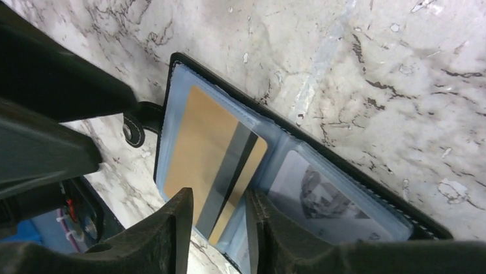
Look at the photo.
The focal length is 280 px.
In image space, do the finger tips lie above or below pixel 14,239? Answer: above
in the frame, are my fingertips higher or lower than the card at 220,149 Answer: lower
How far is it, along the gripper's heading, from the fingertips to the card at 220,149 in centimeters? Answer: ~1.7cm
